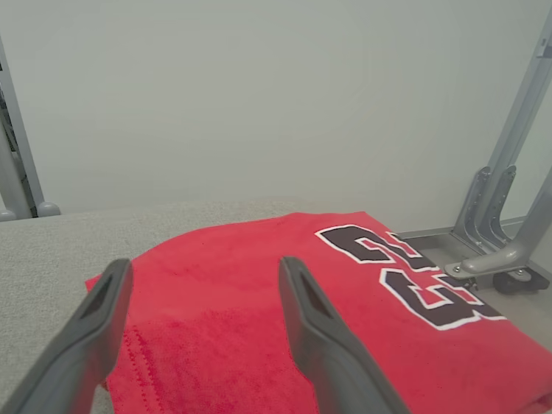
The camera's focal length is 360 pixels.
Of the spot at pixel (158,410) and the spot at pixel (407,284), the one nearer the lens is the spot at pixel (158,410).
Along the camera's viewing axis, the spot at pixel (337,32) is 662 millimeters out.
The range offset of the spot at pixel (347,65) beyond the spot at pixel (5,139) is 157 millimeters.
Out of the spot at pixel (291,384) and the spot at pixel (464,55), closest to the camera is the spot at pixel (291,384).
